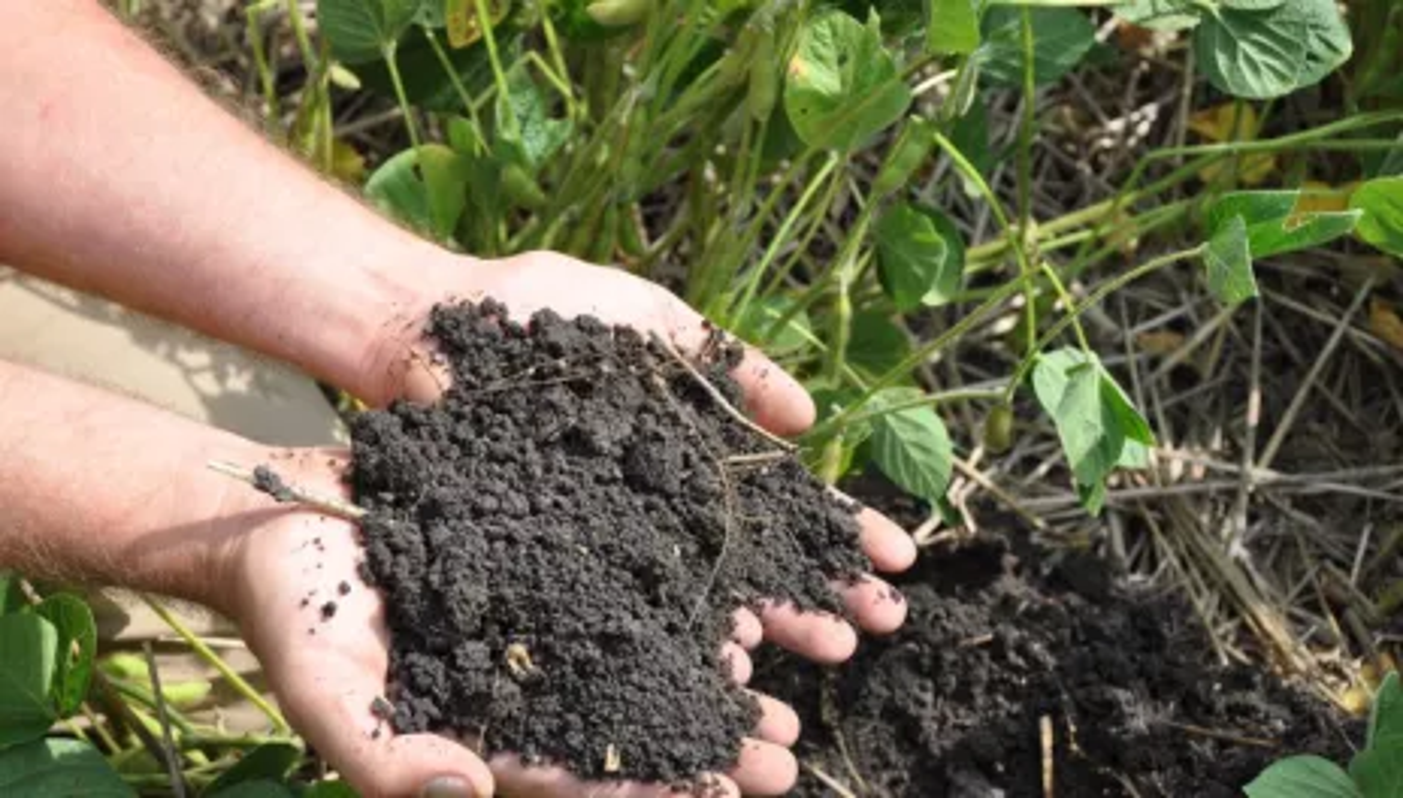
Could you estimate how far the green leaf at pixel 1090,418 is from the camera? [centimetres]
96.7

